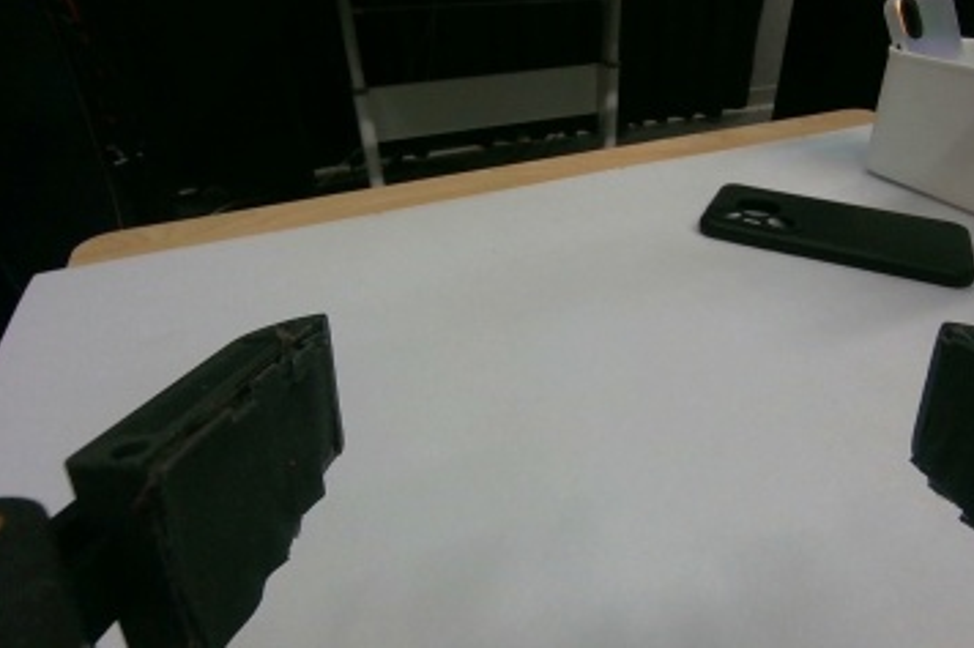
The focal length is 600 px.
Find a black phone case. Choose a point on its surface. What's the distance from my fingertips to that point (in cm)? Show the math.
Where the fingertips would meet: at (622, 360), depth ~ 11.4 cm
Black phone case: at (879, 241), depth ~ 36.9 cm
Forward = object depth - fingertip depth = 36.9 - 11.4 = 25.5 cm
Right of the fingertips ~ 18.2 cm
Down from the fingertips ~ -5.7 cm
Straight-line distance = sqrt(forward**2 + right**2 + down**2) = sqrt(25.5**2 + 18.2**2 + (-5.7)**2) = 31.8 cm
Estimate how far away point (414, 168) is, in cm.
209.8
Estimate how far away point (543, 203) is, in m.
0.434
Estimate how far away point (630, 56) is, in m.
2.339
